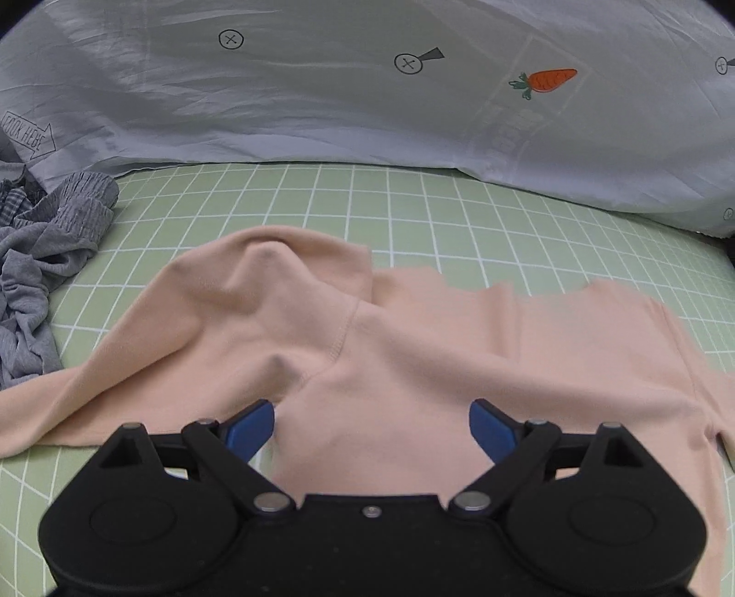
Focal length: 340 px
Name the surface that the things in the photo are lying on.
A green surface with a white grid

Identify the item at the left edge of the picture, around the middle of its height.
It is a crumpled piece of grey fabric with a gathered, ribbed-looking part.

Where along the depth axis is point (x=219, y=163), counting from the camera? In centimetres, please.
36.5 centimeters.

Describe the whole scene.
A peach-coloured garment or cloth is spread loosely over a green surface with white grid lines, with crumpled grey fabric to its left. Behind them is a pale grey sheet printed with small pictures, including an orange carrot. A black gripper with blue pads on its fingers reaches in from the bottom.

